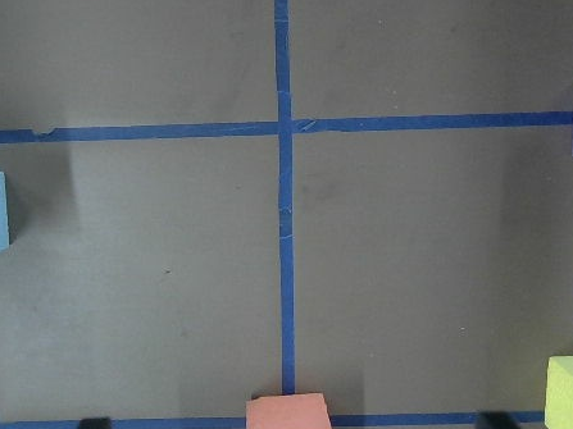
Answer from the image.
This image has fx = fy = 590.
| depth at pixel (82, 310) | 46.4 cm. |
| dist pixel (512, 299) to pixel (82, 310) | 33.9 cm. |
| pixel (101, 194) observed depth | 44.8 cm. |
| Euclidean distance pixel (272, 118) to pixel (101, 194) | 14.3 cm. |
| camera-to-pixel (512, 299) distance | 47.7 cm. |
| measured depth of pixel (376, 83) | 44.2 cm. |
